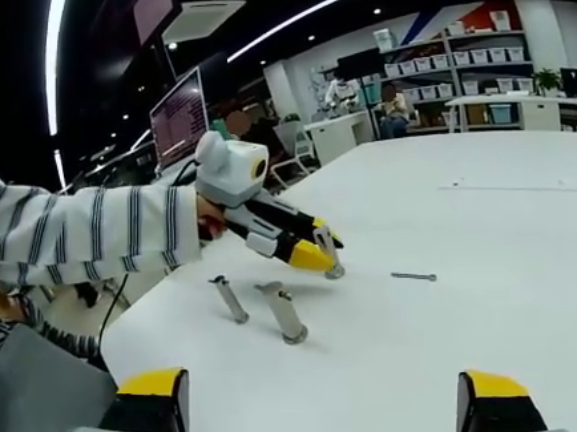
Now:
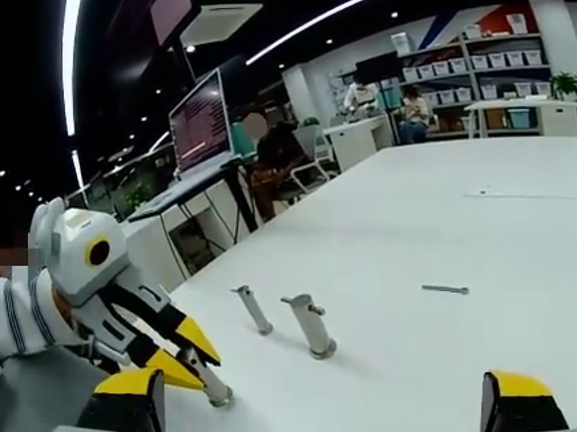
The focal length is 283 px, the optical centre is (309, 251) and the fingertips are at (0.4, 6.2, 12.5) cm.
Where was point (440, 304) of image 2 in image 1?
[410, 292]
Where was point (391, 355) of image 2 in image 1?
[360, 340]
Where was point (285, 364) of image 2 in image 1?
[257, 350]
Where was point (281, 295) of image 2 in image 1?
[254, 282]
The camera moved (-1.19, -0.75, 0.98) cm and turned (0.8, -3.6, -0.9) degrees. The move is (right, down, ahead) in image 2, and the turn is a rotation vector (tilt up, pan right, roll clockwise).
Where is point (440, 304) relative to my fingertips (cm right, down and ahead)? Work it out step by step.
Match in image 1: (410, 292)
Lens distortion: too large to triangulate
Depth ≈ 26.0 cm
Right of the camera ≈ 13.3 cm
Down from the camera ≈ 5.4 cm
Offset = (right, down, depth) - fingertips = (13.3, 5.4, 26.0) - (0.4, 6.2, 12.5) = (12.9, -0.8, 13.5) cm
Would closing now pinch that exact spot? no
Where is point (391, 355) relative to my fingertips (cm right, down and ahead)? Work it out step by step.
Match in image 1: (360, 340)
Lens distortion: too large to triangulate
Depth ≈ 22.9 cm
Right of the camera ≈ 7.2 cm
Down from the camera ≈ 9.1 cm
Offset = (right, down, depth) - fingertips = (7.2, 9.1, 22.9) - (0.4, 6.2, 12.5) = (6.8, 2.9, 10.4) cm
Would closing now pinch that exact spot? no
